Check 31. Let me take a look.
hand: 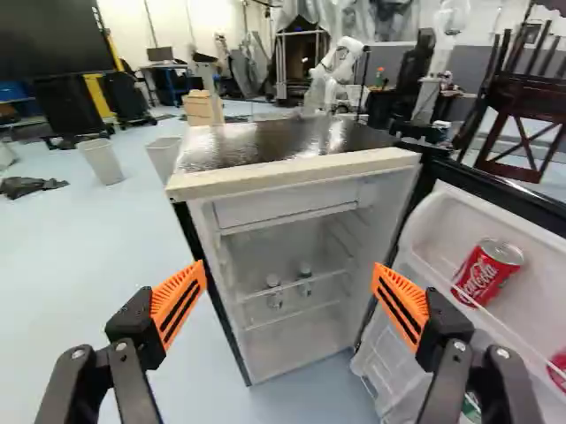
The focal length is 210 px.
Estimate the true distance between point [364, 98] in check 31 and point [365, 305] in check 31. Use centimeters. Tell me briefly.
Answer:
Approximately 226 cm.
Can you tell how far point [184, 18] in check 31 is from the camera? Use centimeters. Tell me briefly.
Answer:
588 cm, roughly.
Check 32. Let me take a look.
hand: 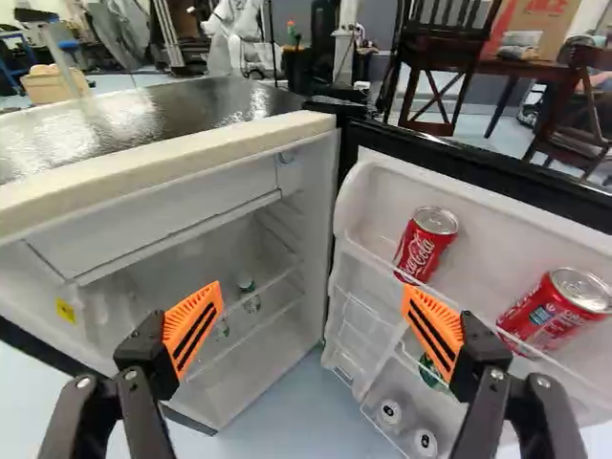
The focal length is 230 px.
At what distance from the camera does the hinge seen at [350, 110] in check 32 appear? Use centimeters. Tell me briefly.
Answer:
I'd estimate 32 cm.
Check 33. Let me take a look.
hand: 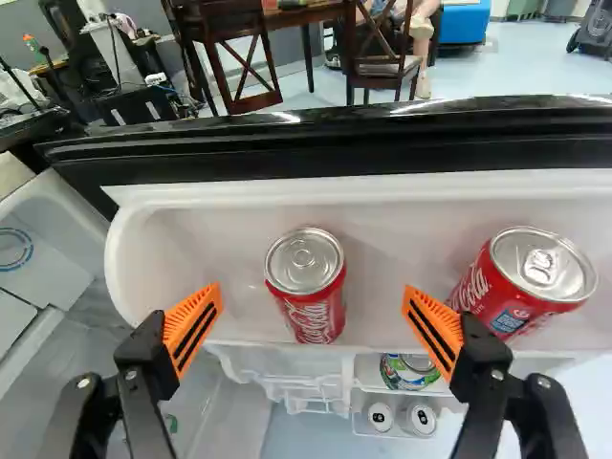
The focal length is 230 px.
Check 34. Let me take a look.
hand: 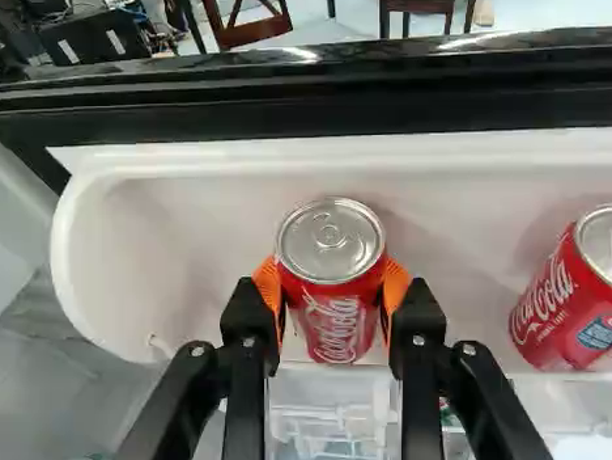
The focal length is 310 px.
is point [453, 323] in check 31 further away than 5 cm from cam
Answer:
yep
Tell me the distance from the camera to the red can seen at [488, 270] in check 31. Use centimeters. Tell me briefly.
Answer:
About 29 cm from the camera.
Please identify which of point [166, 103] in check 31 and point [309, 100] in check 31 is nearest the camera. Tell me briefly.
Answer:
Point [309, 100] in check 31, by the look of it.
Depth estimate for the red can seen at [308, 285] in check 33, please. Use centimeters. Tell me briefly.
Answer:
Roughly 14 cm from the viewpoint.
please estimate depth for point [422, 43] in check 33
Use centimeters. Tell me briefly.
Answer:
206 cm.
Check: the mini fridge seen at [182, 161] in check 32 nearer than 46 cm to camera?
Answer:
yep
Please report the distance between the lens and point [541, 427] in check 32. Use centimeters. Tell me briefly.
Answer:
Looks like 8 cm.
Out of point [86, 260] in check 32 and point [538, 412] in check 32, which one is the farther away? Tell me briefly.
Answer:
That's point [86, 260] in check 32.
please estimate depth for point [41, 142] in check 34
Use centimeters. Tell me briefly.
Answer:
Roughly 17 cm from the viewpoint.
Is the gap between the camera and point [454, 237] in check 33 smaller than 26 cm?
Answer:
yep
